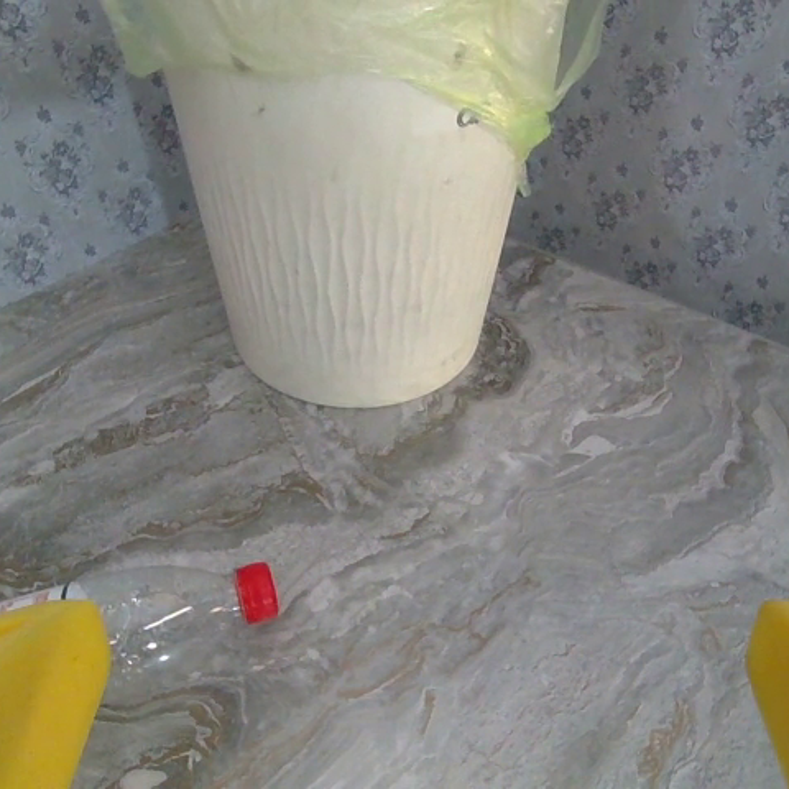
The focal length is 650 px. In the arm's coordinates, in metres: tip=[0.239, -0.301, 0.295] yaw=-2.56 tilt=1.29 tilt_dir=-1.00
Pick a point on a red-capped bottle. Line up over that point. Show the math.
Red-capped bottle: at (179, 605)
Where the gripper would land: below the image
Error right in the image: about -0.134 m
Error up in the image: about 0.156 m
Image right, in the arm's axes = (cos(yaw), sin(yaw)) = (cos(-2.56), sin(-2.56)) = (-0.836, -0.549)
Image up, in the arm's axes = (-sin(yaw), cos(yaw)) = (0.549, -0.836)
Move = error right * image right + error up * image up = -0.134 * (-0.836, -0.549) + 0.156 * (0.549, -0.836) = (0.198, -0.057) m
Target = tip + move = (0.239, -0.301) + (0.198, -0.057) = (0.437, -0.358) m
Distance to move = sqrt(0.198^2 + (-0.057)^2) = 0.206 m
Lined up to begin with (within 0.02 m)? 0.206 >= 0.02, so no
